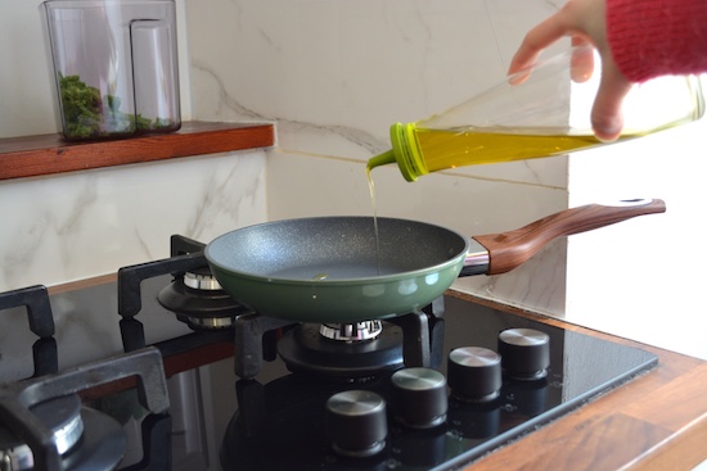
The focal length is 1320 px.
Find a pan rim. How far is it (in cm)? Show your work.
Pixel: (354, 280)
Endpoints: (207, 257), (467, 252)
Apparent size = √((467 - 207)² + (257 - 252)²) = 260 px
Actual size ≈ 21.0 cm
Distance = focal length × actual size / apparent size = 1320 × 21.0 / 260 = 106.6 cm
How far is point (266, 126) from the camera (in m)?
1.522
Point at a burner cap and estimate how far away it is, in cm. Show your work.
Pixel: (341, 353)
Endpoints: (278, 351), (401, 354)
Apparent size = √((401 - 278)² + (354 - 351)²) = 123 px
Actual size ≈ 10.4 cm
Distance = focal length × actual size / apparent size = 1320 × 10.4 / 123 = 111.6 cm
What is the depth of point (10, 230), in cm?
136.2
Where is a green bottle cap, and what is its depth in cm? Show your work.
Pixel: (402, 153)
Endpoints: (395, 125), (410, 180)
Apparent size = √((410 - 395)² + (180 - 125)²) = 57 px
Actual size ≈ 4.5 cm
Distance = focal length × actual size / apparent size = 1320 × 4.5 / 57 = 104.2 cm
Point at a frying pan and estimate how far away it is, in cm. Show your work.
Pixel: (382, 261)
Endpoints: (220, 280), (663, 211)
Apparent size = √((663 - 220)² + (280 - 211)²) = 448 px
Actual size ≈ 39.6 cm
Distance = focal length × actual size / apparent size = 1320 × 39.6 / 448 = 116.7 cm
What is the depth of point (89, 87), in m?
1.389
